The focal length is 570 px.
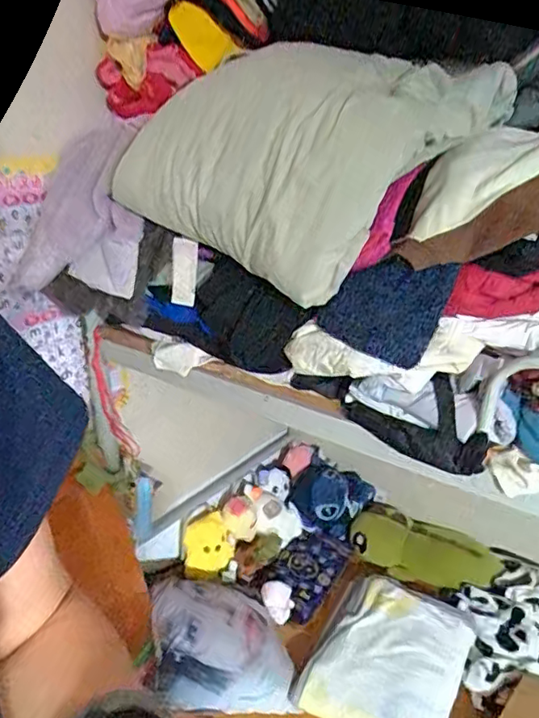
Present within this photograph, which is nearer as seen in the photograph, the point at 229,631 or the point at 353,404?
the point at 353,404

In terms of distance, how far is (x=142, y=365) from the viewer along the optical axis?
4.180 feet

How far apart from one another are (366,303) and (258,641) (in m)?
1.032

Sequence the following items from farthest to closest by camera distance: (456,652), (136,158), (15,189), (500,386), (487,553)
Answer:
1. (487,553)
2. (456,652)
3. (15,189)
4. (136,158)
5. (500,386)

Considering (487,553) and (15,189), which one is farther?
(487,553)

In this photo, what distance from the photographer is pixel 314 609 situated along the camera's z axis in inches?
69.14

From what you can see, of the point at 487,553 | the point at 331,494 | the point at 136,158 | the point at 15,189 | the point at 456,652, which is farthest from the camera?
the point at 331,494

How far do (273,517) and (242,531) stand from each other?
15.0 cm

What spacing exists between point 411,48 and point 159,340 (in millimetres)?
735

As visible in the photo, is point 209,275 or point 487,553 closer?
point 209,275

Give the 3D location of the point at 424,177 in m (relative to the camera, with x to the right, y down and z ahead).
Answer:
(0.274, -0.319, 1.011)

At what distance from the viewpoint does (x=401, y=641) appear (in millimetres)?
1512

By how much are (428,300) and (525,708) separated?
1.116 meters

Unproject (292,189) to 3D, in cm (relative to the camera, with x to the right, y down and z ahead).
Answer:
(3.7, -27.0, 91.2)

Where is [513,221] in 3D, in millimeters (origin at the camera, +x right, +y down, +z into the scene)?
(417, -235, 980)

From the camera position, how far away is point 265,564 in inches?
72.87

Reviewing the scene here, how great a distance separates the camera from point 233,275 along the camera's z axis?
1110 millimetres

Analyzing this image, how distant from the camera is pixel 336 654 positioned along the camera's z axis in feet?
4.838

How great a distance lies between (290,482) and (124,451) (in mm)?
789

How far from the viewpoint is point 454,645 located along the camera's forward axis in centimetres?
149.5

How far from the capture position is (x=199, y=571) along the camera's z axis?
178.8cm

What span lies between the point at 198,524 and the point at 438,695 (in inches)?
33.00

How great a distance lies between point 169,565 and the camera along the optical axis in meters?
1.795
